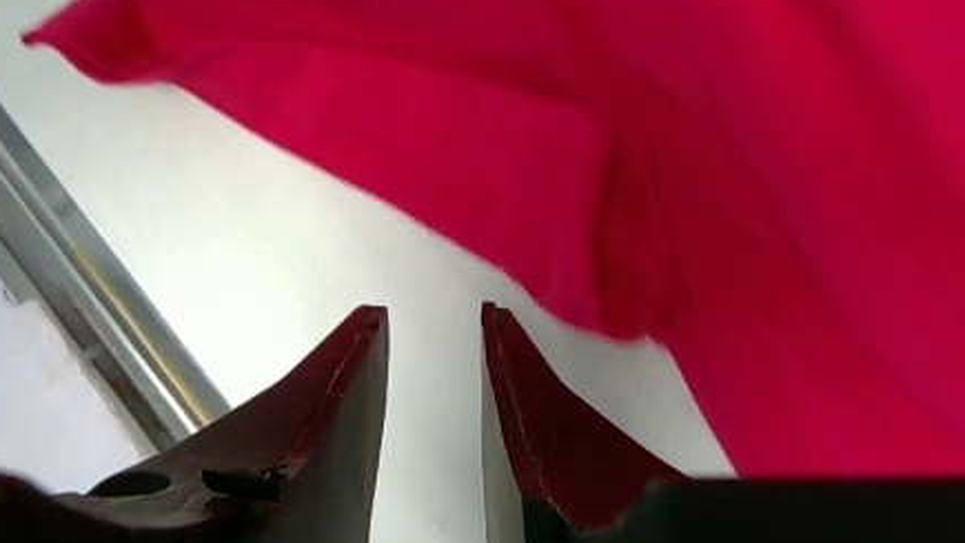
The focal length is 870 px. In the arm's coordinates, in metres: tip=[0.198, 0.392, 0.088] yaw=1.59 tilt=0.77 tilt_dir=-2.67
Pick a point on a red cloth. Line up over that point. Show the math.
Red cloth: at (746, 9)
Spot straight below the gripper: (549, 248)
Gap right in the picture ≈ 0.041 m
Gap up in the picture ≈ 0.056 m
Picture right, in the arm's axes = (cos(yaw), sin(yaw)) = (cos(1.59), sin(1.59)) = (-0.019, 1.000)
Picture up, in the arm's axes = (-sin(yaw), cos(yaw)) = (-1.000, -0.019)
Move = gap right × picture right + gap up × picture up = 0.041 × (-0.019, 1.000) + 0.056 × (-1.000, -0.019) = (-0.057, 0.040) m
Goal = tip + move = (0.198, 0.392) + (-0.057, 0.040) = (0.141, 0.432) m
Distance to move = √((-0.057)² + 0.040²) = 0.070 m
Lined up before moving (within 0.02 m)? 0.070 ≥ 0.02, so no
